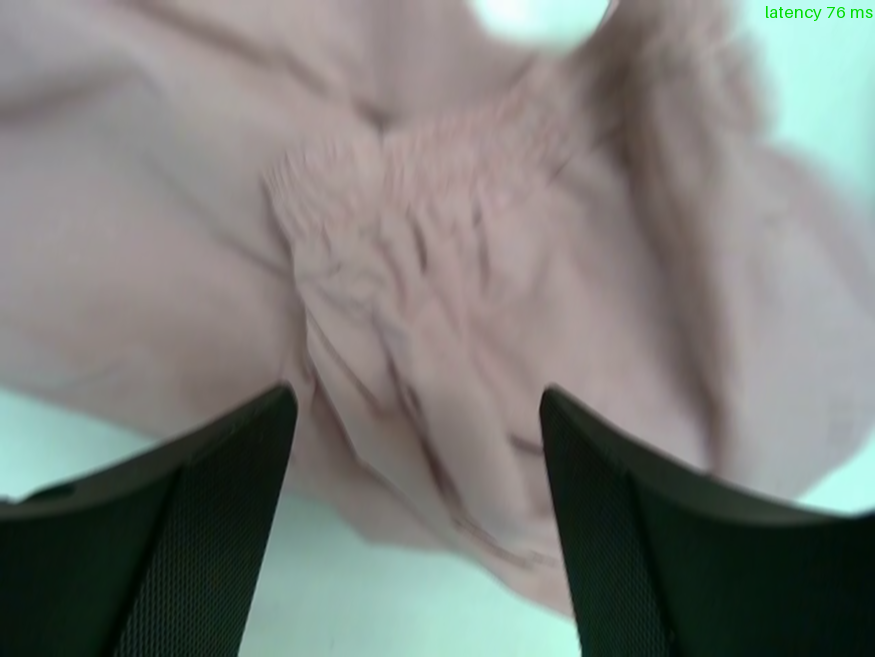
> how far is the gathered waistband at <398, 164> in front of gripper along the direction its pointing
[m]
Approximately 0.14 metres.
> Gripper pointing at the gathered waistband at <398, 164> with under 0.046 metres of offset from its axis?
yes
